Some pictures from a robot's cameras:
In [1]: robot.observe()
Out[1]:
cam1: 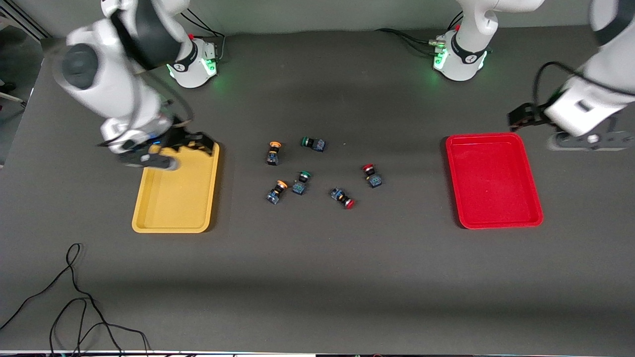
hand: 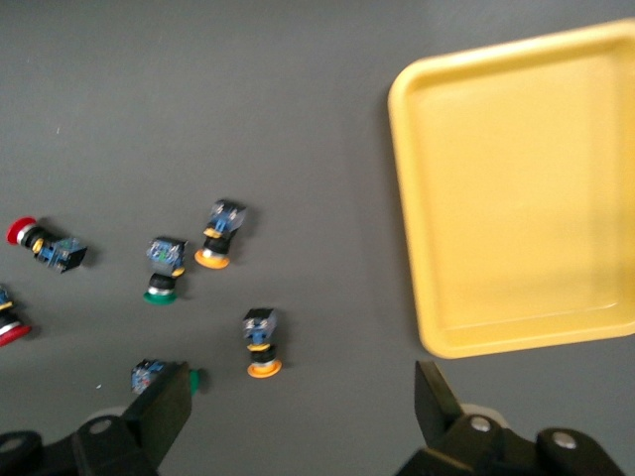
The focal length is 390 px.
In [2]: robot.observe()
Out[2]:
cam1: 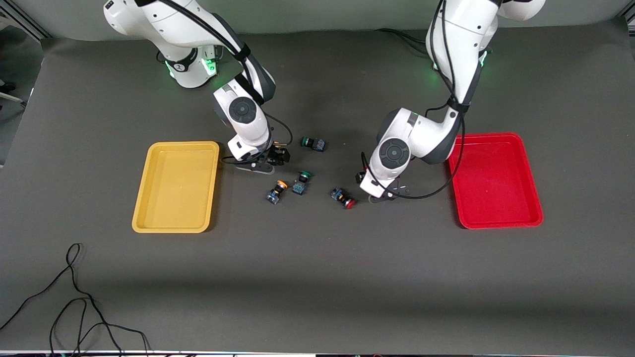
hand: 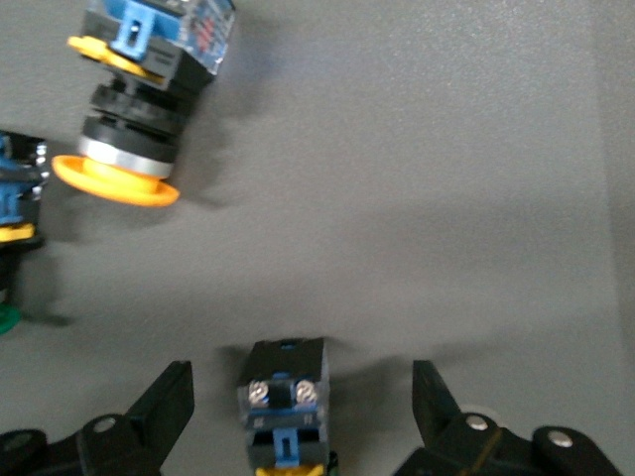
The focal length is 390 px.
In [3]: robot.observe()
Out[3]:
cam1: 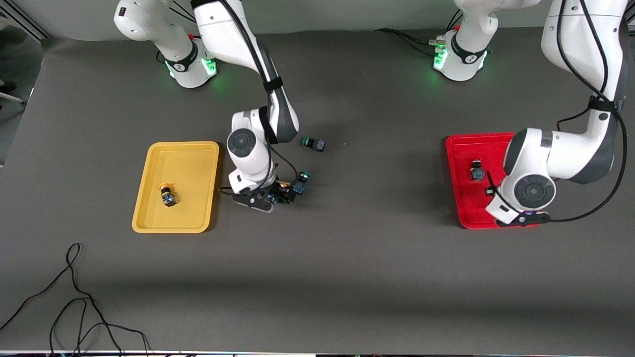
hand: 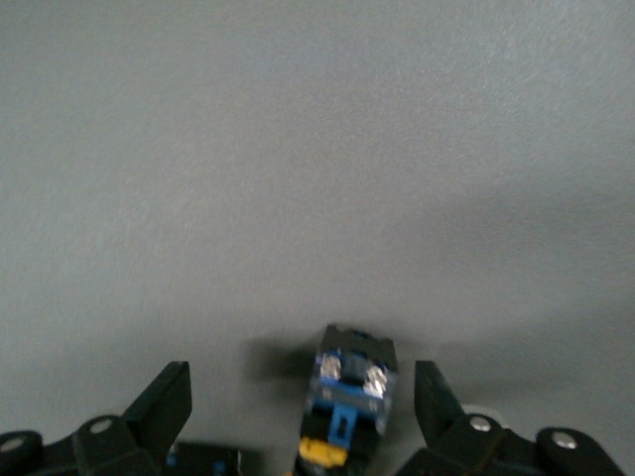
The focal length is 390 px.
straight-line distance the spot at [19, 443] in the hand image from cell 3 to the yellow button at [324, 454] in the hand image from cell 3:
9 cm.
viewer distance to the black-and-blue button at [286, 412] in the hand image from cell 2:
13 cm.
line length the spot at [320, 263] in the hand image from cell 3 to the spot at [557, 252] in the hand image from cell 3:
10 cm.
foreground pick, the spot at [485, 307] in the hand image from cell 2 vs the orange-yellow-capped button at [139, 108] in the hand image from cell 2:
The orange-yellow-capped button at [139, 108] in the hand image from cell 2.
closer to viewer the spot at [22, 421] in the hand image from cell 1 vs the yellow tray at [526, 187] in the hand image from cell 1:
The yellow tray at [526, 187] in the hand image from cell 1.
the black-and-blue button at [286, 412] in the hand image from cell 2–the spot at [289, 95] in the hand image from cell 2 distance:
11 cm.
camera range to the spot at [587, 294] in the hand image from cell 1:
45 cm.
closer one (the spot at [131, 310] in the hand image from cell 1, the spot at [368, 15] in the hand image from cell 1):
The spot at [368, 15] in the hand image from cell 1.
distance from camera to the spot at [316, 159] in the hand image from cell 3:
16 cm.
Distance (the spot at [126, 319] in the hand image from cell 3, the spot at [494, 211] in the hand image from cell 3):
17 cm.
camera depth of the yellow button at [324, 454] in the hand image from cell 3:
14 cm.
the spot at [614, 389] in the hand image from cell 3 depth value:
16 cm.
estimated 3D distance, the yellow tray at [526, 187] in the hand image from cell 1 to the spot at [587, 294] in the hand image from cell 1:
15 cm.
